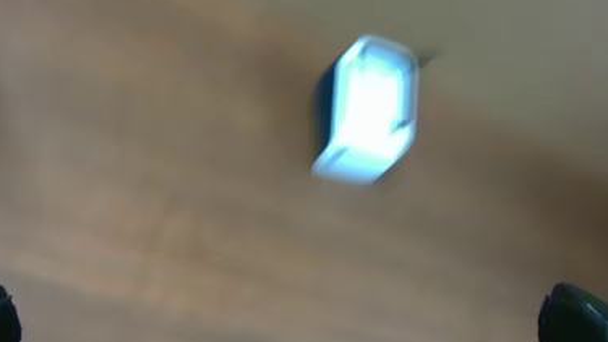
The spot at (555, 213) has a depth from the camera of 76.9 cm.
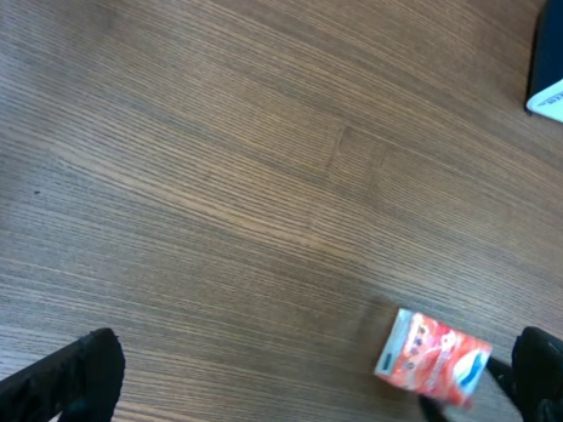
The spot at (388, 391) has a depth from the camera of 29.1 cm.
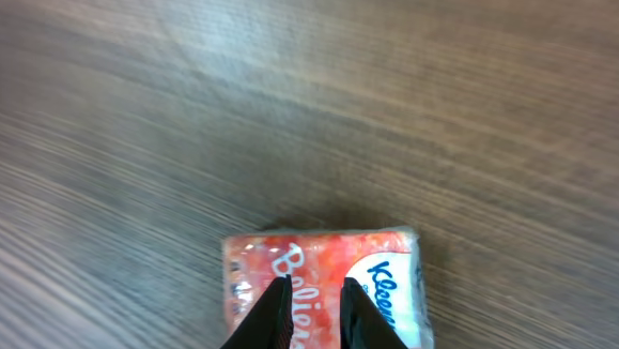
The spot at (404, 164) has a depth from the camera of 14.4 cm.
